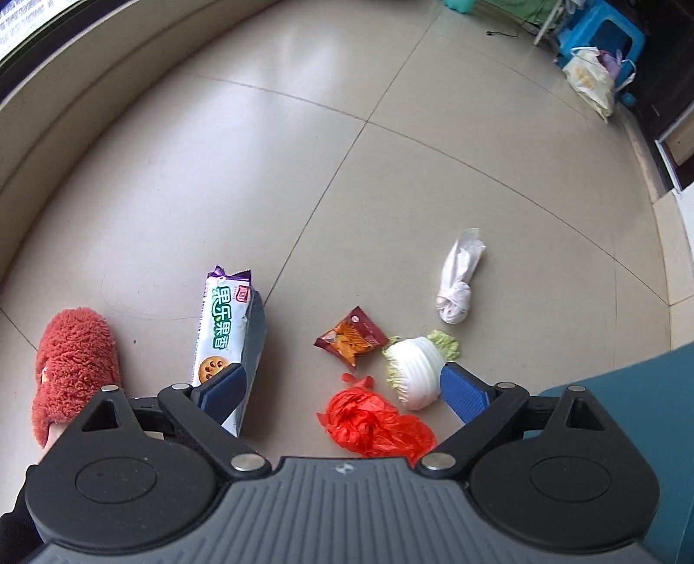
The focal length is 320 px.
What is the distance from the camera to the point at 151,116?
1.470ft

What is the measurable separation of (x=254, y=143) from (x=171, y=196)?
0.150 metres

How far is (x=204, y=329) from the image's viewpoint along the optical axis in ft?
0.948

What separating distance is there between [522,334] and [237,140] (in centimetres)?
51.4

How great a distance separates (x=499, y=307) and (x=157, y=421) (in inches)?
17.15

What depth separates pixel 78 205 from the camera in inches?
14.54

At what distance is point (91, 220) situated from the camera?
36.6 centimetres

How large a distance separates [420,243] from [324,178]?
16.4 cm

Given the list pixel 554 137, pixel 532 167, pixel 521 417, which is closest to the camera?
pixel 521 417

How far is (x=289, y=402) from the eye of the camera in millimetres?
338

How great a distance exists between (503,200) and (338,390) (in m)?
0.409

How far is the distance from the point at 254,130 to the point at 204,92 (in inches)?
6.50

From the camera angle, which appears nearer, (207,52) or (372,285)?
(372,285)

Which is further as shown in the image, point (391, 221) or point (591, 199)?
point (591, 199)

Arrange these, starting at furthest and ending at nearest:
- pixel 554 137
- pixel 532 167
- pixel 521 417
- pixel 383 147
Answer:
pixel 554 137, pixel 532 167, pixel 383 147, pixel 521 417

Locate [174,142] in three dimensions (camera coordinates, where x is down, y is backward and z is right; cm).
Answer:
(-23.5, -43.4, -27.9)

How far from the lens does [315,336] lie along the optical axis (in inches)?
14.52

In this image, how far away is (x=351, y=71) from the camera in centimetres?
56.3

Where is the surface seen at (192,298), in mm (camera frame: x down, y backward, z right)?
(11, -359, -185)

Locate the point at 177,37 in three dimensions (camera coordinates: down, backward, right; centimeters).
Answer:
(-56.1, -48.9, -38.0)

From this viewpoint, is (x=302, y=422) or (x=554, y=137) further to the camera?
(x=554, y=137)

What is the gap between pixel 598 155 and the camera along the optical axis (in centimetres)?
67.0

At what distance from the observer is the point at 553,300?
1.464 feet
